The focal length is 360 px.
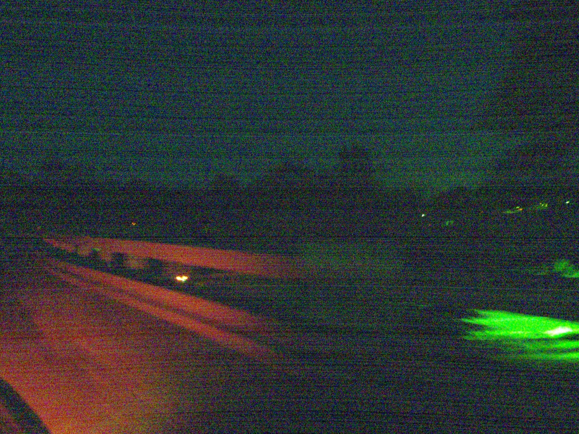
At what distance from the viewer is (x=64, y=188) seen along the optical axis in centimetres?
7770

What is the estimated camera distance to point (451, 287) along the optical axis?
26.6 feet

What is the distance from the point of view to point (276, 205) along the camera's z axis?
56.5m

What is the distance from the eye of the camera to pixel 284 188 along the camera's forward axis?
5579 centimetres

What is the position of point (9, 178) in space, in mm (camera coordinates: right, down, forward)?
(-49851, -6601, 65002)

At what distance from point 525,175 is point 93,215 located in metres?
76.8

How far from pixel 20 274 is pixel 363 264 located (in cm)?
1555

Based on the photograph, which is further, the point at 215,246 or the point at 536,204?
the point at 215,246

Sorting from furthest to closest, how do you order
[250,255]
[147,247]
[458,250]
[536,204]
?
[250,255] > [147,247] > [536,204] > [458,250]

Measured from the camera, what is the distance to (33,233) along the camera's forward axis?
2603 inches

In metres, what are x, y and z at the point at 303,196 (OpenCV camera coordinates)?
(2.28, -3.35, 59.59)

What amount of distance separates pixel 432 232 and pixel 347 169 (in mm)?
56655

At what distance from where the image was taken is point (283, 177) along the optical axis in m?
59.0

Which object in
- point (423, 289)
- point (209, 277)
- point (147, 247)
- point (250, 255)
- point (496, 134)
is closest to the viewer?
point (209, 277)

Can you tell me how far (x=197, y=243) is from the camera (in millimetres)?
73072

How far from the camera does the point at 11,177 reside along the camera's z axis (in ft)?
215

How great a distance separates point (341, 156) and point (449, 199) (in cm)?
2178

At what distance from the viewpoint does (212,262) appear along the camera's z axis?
193ft

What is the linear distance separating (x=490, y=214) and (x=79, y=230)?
77651 millimetres

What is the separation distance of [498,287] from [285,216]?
149 feet

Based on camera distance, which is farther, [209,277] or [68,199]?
[68,199]

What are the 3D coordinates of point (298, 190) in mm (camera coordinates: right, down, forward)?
(1437, -4119, 58197)
